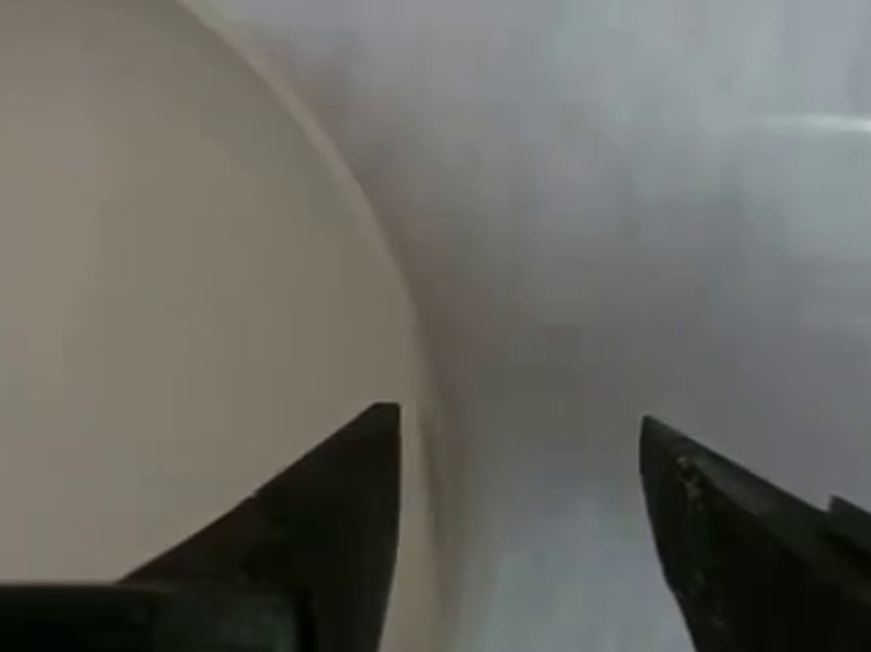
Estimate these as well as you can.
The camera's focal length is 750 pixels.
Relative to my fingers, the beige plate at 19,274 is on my left.
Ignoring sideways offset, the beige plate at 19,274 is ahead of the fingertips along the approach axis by 8.0 cm.
